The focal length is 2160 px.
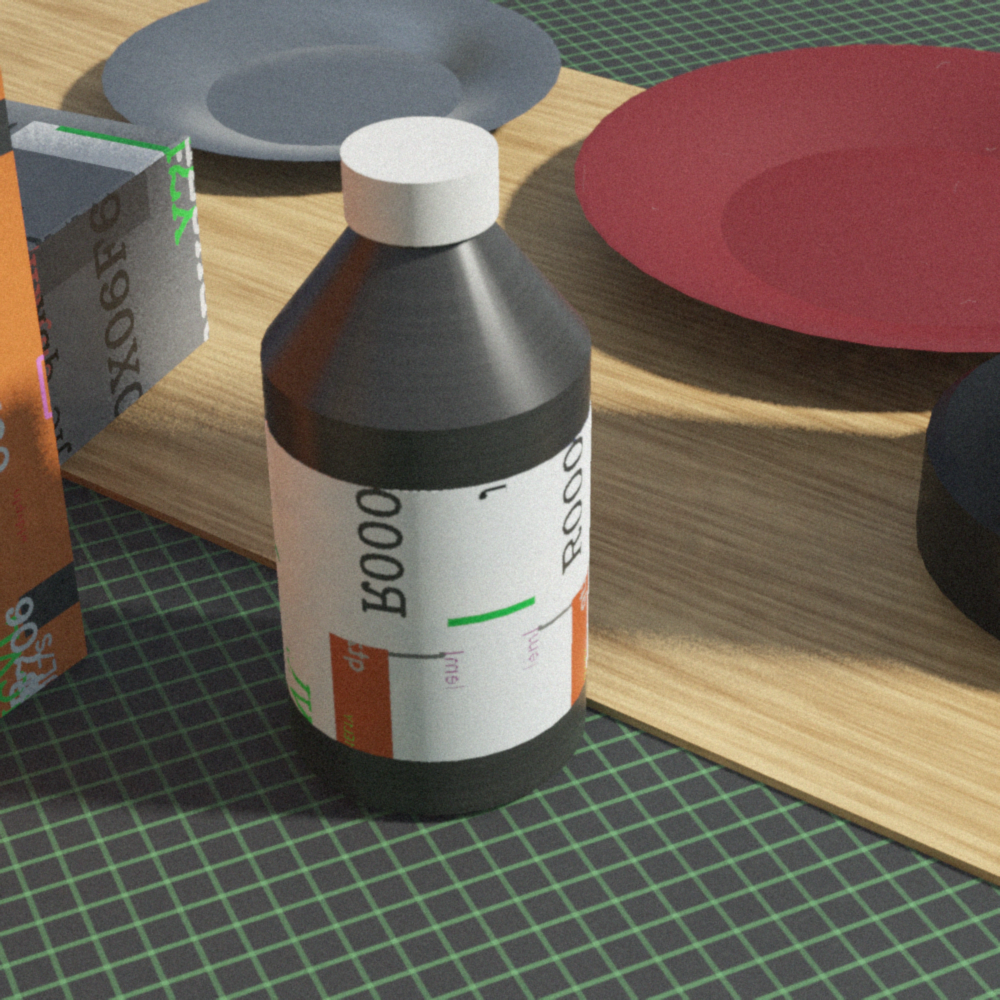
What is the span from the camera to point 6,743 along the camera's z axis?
19.12 inches

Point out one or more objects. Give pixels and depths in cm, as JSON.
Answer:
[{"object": "bottle", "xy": [430, 487], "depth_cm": 41.4}]

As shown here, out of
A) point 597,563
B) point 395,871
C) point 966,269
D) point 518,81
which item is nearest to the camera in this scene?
point 395,871

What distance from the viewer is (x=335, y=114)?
0.76 meters

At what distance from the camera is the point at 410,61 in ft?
2.61

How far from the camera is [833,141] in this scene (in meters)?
0.73

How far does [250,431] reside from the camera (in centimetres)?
59.0

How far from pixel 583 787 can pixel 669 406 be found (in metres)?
0.16

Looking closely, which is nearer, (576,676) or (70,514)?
(576,676)

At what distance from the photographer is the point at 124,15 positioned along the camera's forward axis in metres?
0.85

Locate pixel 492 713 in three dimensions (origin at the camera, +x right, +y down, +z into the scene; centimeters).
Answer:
(-0.2, 4.4, 44.8)

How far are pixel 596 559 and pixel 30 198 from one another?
0.18 m

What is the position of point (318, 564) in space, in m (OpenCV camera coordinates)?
(-0.036, 0.013, 0.434)

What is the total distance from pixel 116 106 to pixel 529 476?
36.7cm

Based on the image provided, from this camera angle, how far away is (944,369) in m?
0.61

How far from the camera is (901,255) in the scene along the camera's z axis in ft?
2.18

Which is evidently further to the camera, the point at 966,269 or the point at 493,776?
the point at 966,269

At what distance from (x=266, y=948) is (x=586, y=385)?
0.425 ft
